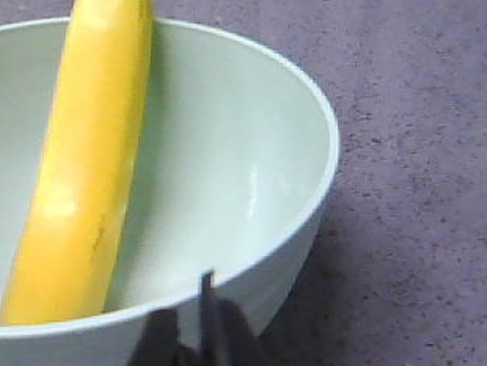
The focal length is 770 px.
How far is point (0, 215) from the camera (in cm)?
35.9
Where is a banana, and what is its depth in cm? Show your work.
Location: (65, 258)
Endpoints: (46, 134), (135, 156)
Apparent size = sqrt((135 - 46)^2 + (156 - 134)^2) = 92 px
Actual size ≈ 3.8 cm
Distance = focal length * actual size / apparent size = 770 * 3.8 / 92 = 31.8 cm
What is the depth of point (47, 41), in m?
0.36
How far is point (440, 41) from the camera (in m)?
0.54
